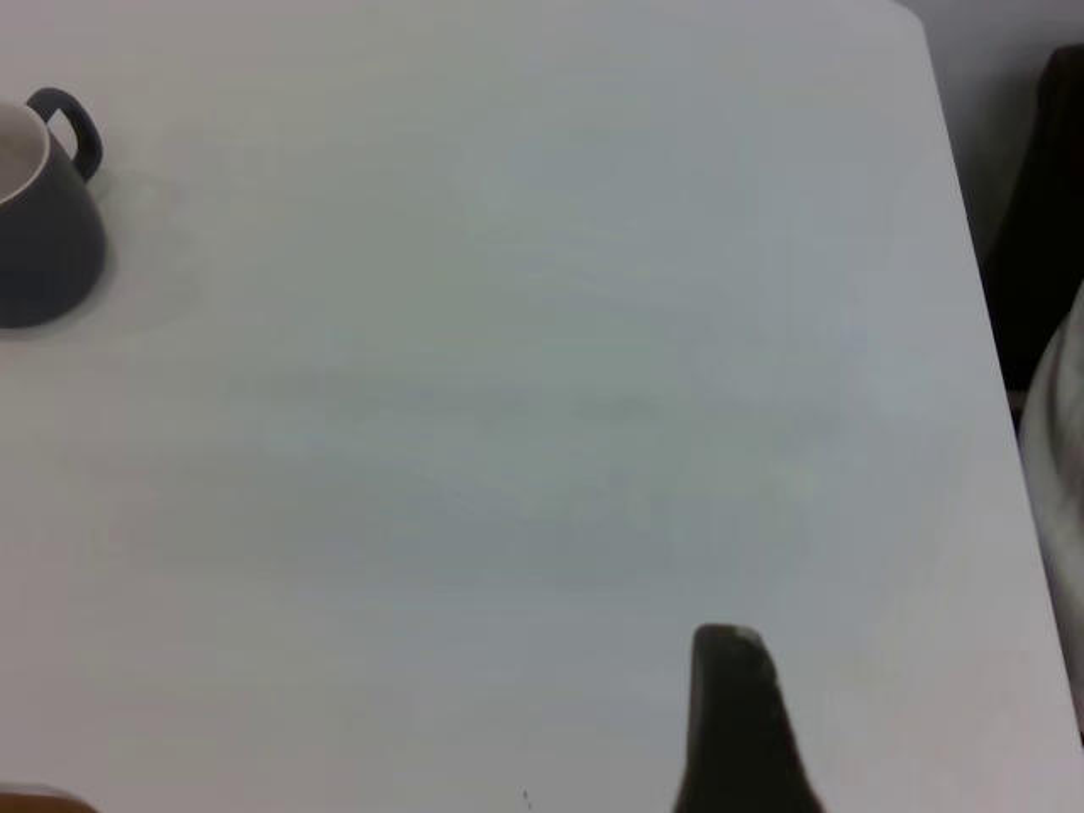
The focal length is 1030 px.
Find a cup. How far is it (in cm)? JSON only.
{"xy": [51, 221], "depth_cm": 49.1}
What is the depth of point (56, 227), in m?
0.50
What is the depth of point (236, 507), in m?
0.49
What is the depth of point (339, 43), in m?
0.64
